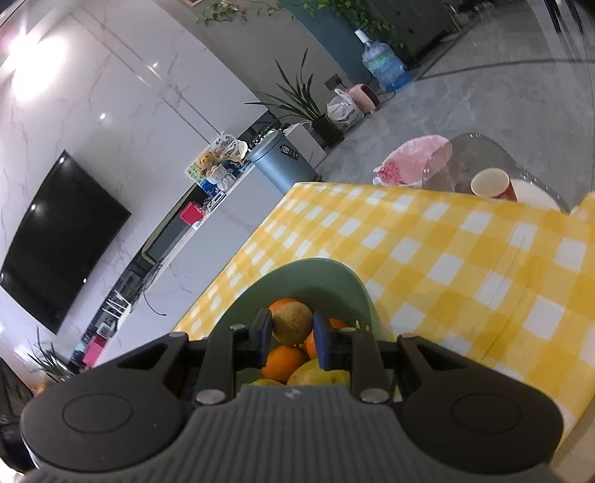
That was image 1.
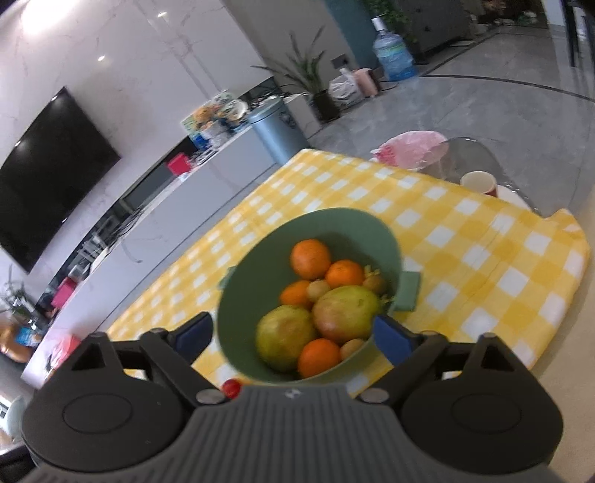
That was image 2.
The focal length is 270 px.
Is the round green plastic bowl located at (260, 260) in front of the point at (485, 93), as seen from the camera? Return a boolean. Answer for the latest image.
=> True
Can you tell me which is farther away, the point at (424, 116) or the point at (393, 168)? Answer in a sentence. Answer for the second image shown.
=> The point at (424, 116) lies farther out.
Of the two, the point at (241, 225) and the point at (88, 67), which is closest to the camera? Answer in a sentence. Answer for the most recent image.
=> The point at (241, 225) is nearer.
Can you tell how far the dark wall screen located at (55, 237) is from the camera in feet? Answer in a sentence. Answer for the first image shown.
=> Its depth is about 4.5 ft.
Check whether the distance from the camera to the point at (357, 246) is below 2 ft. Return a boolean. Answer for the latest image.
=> True
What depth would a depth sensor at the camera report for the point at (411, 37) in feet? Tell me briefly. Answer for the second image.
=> Somewhere near 5.7 ft.
